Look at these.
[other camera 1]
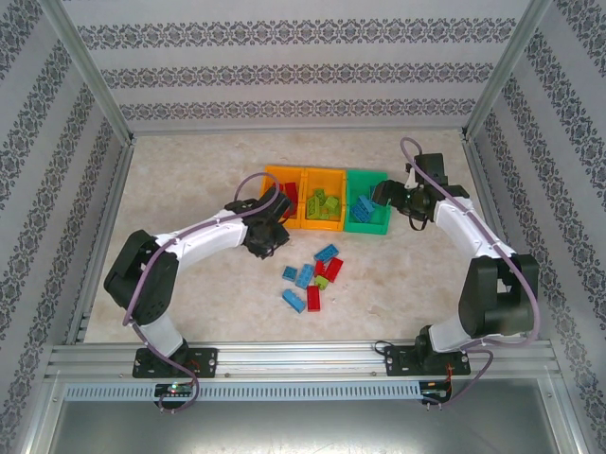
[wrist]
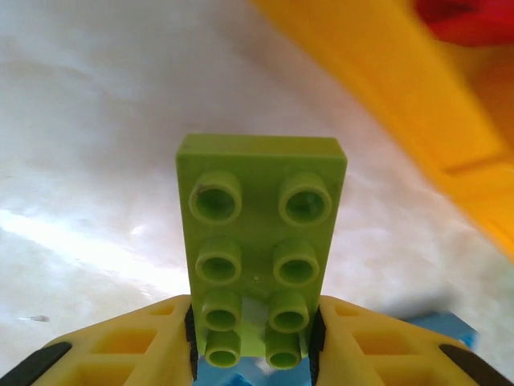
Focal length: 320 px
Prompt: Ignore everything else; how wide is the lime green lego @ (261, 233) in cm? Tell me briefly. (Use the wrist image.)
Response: roughly 3.2cm

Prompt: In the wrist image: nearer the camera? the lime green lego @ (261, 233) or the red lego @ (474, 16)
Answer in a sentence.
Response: The lime green lego is closer.

